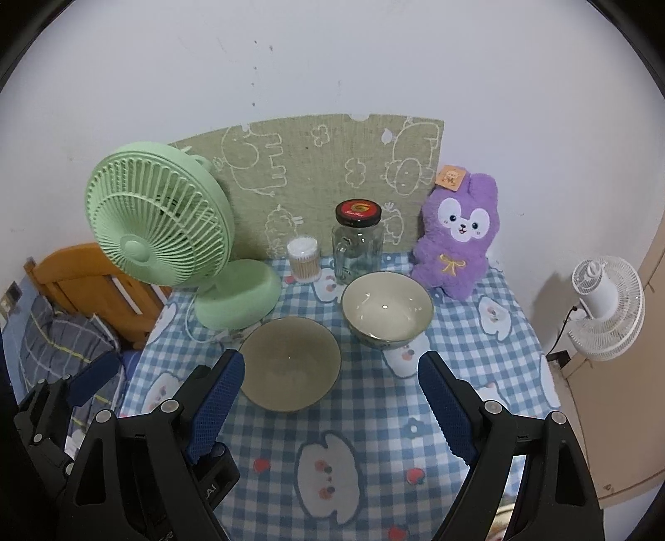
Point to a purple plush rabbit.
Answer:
[457,236]

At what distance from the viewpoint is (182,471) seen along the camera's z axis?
0.044 m

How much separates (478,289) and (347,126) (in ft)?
1.221

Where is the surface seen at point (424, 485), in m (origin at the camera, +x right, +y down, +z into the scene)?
(0.110, 0.236, 0.218)

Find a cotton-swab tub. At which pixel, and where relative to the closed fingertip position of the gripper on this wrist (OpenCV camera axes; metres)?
[304,260], offset (-0.047, -0.078, 0.303)

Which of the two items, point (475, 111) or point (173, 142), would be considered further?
point (173, 142)

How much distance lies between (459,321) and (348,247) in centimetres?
22.1

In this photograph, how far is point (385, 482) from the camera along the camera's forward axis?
8.99 inches

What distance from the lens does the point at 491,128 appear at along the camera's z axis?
0.317 metres

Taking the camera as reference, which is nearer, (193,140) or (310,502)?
(310,502)

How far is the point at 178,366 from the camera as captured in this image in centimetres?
35.1

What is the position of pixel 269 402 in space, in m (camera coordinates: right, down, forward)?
(-0.067, 0.127, 0.253)

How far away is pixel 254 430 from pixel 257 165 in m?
0.405

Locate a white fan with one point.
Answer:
(602, 308)

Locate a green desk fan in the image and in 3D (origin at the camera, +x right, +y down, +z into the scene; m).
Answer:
(162, 236), at (-0.173, -0.050, 0.219)

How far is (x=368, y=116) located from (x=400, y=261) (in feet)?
0.918

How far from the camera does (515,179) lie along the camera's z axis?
37.6 centimetres

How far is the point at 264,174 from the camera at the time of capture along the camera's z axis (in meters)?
0.403

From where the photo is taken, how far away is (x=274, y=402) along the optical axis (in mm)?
255

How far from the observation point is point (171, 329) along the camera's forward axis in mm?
403

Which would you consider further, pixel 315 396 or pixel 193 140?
pixel 193 140

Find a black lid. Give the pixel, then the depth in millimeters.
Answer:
(358, 214), 372 millimeters
